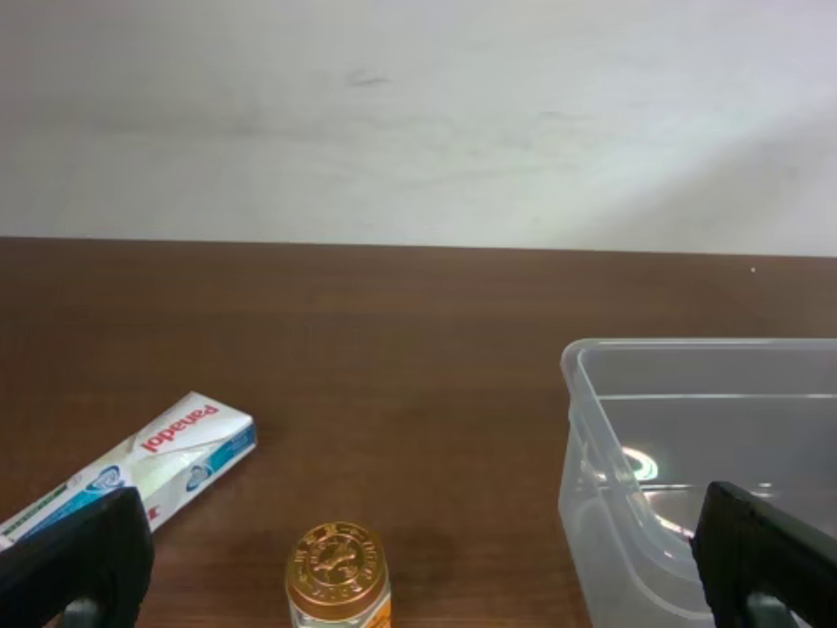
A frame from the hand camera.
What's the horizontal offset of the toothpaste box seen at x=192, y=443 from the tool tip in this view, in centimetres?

13.1cm left

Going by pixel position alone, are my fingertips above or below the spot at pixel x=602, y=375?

below

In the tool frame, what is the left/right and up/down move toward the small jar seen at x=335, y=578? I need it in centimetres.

3.6cm left, 11.6cm down

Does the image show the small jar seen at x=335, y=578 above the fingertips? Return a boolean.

false

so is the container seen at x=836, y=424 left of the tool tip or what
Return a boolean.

false

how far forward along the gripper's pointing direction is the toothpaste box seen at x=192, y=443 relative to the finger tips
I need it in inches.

approximately 7.0in

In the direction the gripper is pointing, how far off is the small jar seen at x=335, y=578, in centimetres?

approximately 8.1cm

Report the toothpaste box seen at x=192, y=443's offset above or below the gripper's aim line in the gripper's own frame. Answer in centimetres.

12.8cm down

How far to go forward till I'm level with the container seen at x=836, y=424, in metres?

approximately 0.185m

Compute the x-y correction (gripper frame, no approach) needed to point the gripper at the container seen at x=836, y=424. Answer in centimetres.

22.7cm right, 12.1cm down

